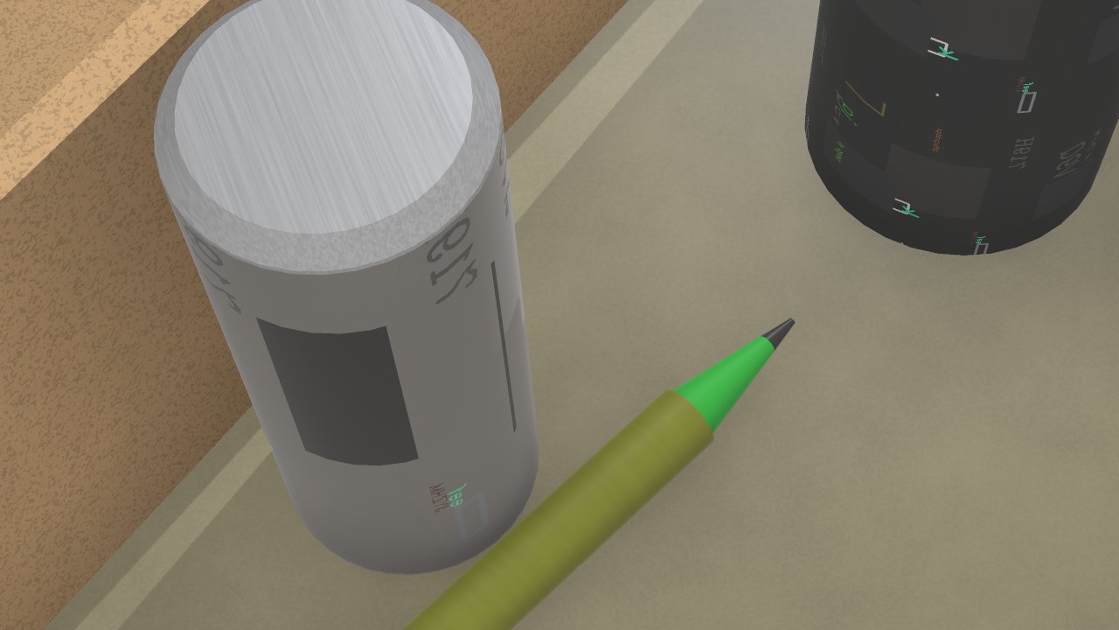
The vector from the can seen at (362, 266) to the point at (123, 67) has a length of 61 mm.
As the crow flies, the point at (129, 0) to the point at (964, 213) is 205 mm.
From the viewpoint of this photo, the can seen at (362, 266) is 283 mm away.
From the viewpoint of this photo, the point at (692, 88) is 452 mm away.
